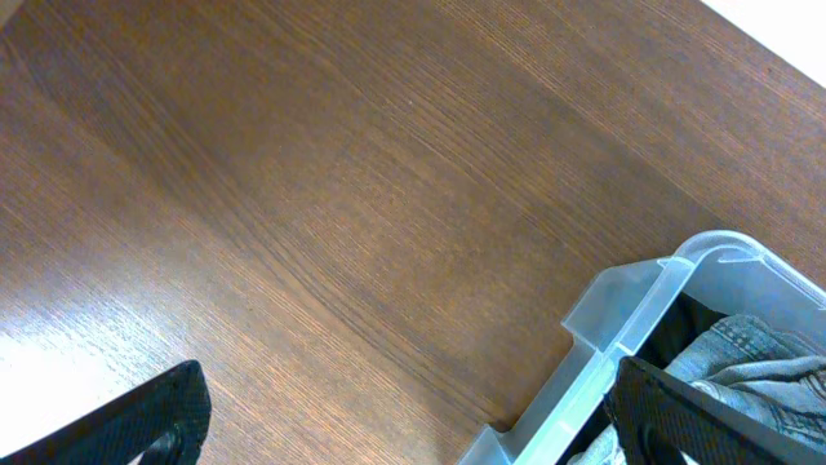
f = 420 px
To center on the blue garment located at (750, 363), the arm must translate right.
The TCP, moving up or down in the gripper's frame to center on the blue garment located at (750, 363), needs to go 16.4 cm down.
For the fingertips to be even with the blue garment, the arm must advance 17.9 cm.
